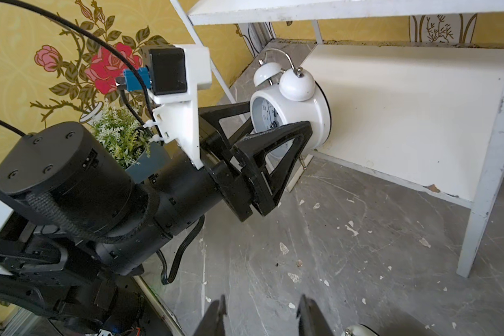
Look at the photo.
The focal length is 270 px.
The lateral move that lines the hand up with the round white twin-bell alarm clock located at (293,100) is 34 mm to the right.
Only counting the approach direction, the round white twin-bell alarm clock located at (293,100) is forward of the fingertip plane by 204 mm.
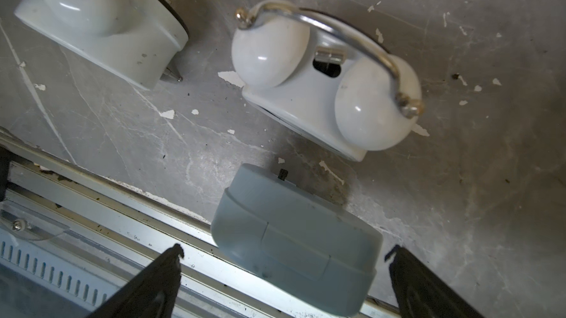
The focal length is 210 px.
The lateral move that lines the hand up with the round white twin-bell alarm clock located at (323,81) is 17 mm to the right.
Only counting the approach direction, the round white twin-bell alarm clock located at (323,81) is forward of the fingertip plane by 30 mm.
